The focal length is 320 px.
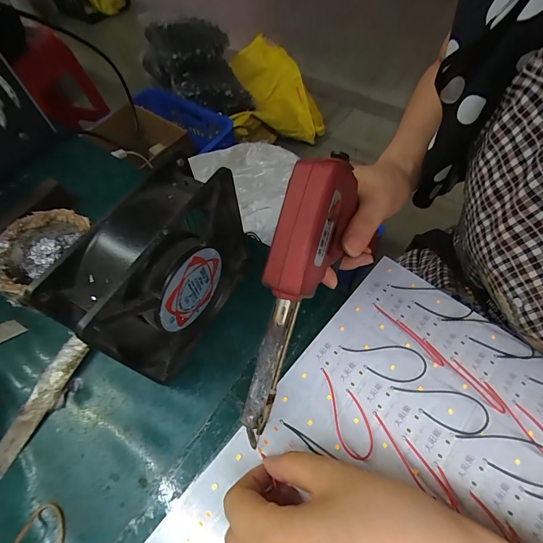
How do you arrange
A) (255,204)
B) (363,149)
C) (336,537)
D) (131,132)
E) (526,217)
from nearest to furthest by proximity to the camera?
1. (336,537)
2. (526,217)
3. (255,204)
4. (131,132)
5. (363,149)

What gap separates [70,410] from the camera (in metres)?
0.236

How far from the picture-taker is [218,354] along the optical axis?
0.253 meters

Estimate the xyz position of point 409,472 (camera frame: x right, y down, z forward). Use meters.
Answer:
(0.090, 0.131, 0.210)

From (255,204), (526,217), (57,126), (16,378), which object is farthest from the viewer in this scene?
(255,204)

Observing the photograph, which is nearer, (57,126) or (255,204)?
(57,126)

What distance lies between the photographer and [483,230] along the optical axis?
9.55 inches

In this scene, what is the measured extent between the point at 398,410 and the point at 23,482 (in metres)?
0.258

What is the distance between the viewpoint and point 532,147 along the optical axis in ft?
0.667

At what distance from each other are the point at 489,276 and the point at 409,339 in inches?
2.98

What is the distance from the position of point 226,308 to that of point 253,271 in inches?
1.92

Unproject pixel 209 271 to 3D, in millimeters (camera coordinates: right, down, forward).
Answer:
(-43, 0, 224)

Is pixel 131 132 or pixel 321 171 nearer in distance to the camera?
pixel 321 171

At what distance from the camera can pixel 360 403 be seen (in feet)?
0.758

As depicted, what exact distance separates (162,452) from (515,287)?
0.268 m

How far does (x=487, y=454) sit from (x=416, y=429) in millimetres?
46

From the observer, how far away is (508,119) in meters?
0.215

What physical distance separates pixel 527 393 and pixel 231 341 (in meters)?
0.219

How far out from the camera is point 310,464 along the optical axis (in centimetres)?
17.9

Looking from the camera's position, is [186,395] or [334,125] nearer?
[186,395]

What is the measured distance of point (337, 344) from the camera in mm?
253

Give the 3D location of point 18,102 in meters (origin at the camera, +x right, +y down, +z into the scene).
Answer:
(-0.257, -0.171, 0.328)

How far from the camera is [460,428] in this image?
221 millimetres
